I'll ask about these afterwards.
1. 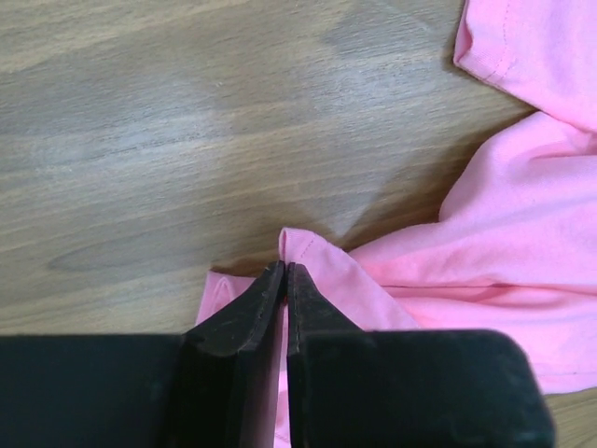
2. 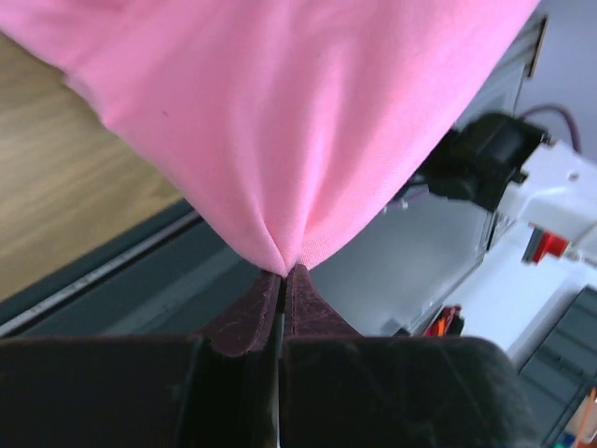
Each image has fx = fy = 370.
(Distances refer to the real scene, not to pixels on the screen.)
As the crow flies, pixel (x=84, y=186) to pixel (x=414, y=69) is 21.1 cm.
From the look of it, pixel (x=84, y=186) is 23.7 cm from the camera.
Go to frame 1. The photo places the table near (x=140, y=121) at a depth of 15.0 cm.
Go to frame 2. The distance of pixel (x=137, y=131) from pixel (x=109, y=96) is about 2.6 cm.
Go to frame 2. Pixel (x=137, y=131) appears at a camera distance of 20.9 cm.
